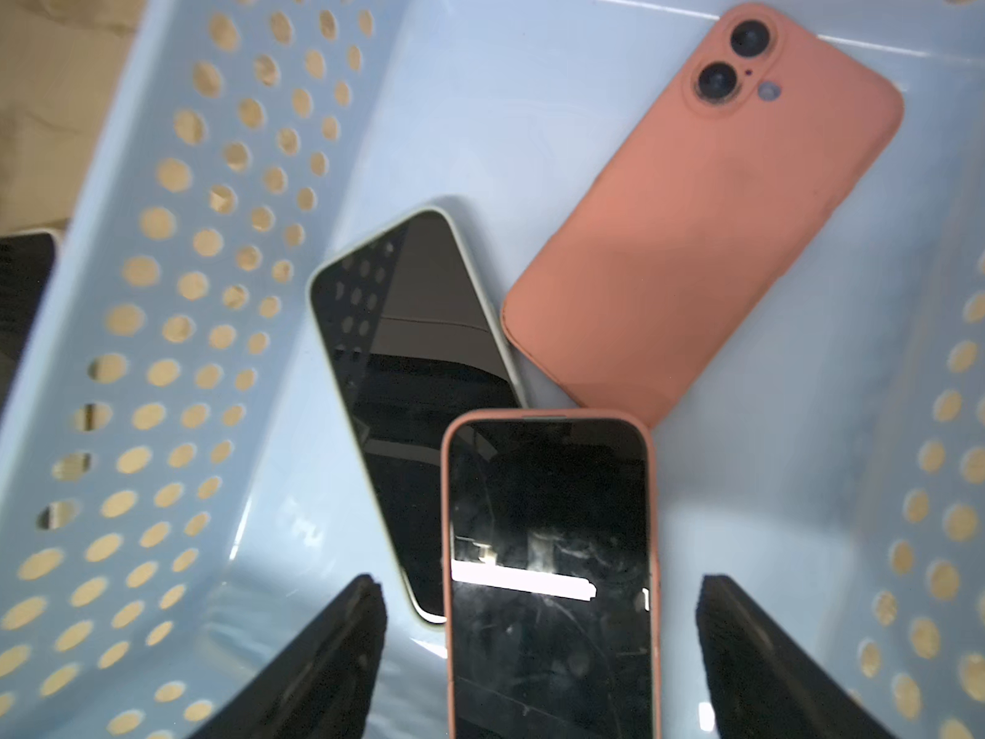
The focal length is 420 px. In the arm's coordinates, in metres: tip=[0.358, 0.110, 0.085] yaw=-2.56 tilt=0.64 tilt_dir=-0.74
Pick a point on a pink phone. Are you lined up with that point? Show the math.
Pink phone: pixel (698, 237)
Going straight down, the gripper lands at: (570, 545)
Gap right in the picture ≈ 0.049 m
Gap up in the picture ≈ 0.103 m
Picture right, in the arm's axes = (cos(yaw), sin(yaw)) = (cos(-2.56), sin(-2.56)) = (-0.836, -0.549)
Picture up, in the arm's axes = (-sin(yaw), cos(yaw)) = (0.549, -0.836)
Move = gap right · picture right + gap up · picture up = 0.049 · (-0.836, -0.549) + 0.103 · (0.549, -0.836) = (0.016, -0.113) m
Target = tip + move = (0.358, 0.110) + (0.016, -0.113) = (0.374, -0.003) m
Distance to move = √(0.016² + (-0.113)²) = 0.114 m
Lined up (within 0.02 m)? 0.114 ≥ 0.02, so no
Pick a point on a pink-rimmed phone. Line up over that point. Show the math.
Pink-rimmed phone: pixel (548, 563)
Going straight down, the gripper lands at: (570, 545)
Gap right in the picture ≈ -0.008 m
Gap up in the picture ≈ -0.007 m
Picture right, in the arm's axes = (cos(yaw), sin(yaw)) = (cos(-2.56), sin(-2.56)) = (-0.836, -0.549)
Picture up, in the arm's axes = (-sin(yaw), cos(yaw)) = (0.549, -0.836)
Move = gap right · picture right + gap up · picture up = -0.008 · (-0.836, -0.549) + (-0.007) · (0.549, -0.836) = (0.003, 0.010) m
Target = tip + move = (0.358, 0.110) + (0.003, 0.010) = (0.361, 0.120) m
Distance to move = √(0.003² + 0.010²) = 0.010 m
Already lined up (within 0.02 m)? 0.010 < 0.02, so yes
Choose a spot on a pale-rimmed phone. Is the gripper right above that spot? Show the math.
Pale-rimmed phone: pixel (404, 371)
Going straight down, the gripper lands at: (570, 545)
Gap right in the picture ≈ -0.069 m
Gap up in the picture ≈ 0.059 m
Picture right, in the arm's axes = (cos(yaw), sin(yaw)) = (cos(-2.56), sin(-2.56)) = (-0.836, -0.549)
Picture up, in the arm's axes = (-sin(yaw), cos(yaw)) = (0.549, -0.836)
Move = gap right · picture right + gap up · picture up = -0.069 · (-0.836, -0.549) + 0.059 · (0.549, -0.836) = (0.090, -0.011) m
Target = tip + move = (0.358, 0.110) + (0.090, -0.011) = (0.448, 0.099) m
Distance to move = √(0.090² + (-0.011)²) = 0.091 m
Lined up (within 0.02 m)? 0.091 ≥ 0.02, so no
